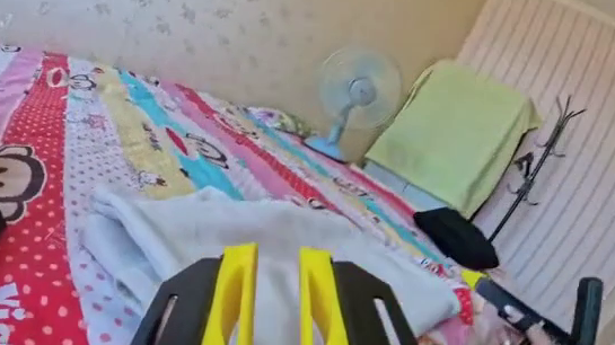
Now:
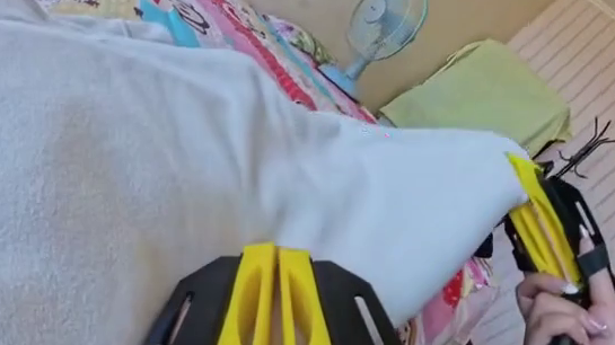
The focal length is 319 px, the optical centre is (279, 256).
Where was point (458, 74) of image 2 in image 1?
[424, 103]
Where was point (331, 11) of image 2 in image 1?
[299, 87]
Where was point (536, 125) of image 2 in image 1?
[507, 125]
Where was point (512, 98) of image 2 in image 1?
[478, 108]
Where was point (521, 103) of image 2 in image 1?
[487, 109]
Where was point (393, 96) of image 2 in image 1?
[372, 141]
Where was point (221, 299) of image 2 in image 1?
moved
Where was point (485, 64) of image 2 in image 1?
[444, 85]
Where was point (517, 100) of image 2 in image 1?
[482, 108]
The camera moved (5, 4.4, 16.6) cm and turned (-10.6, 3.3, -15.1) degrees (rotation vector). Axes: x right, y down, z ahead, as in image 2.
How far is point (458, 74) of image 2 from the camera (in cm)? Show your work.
Match in image 1: (424, 103)
Lens distortion: too large to triangulate
Depth by eye ≈ 188.7 cm
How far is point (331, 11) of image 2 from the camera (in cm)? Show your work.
Match in image 1: (299, 87)
Lens distortion: too large to triangulate
Depth by eye ≈ 141.0 cm
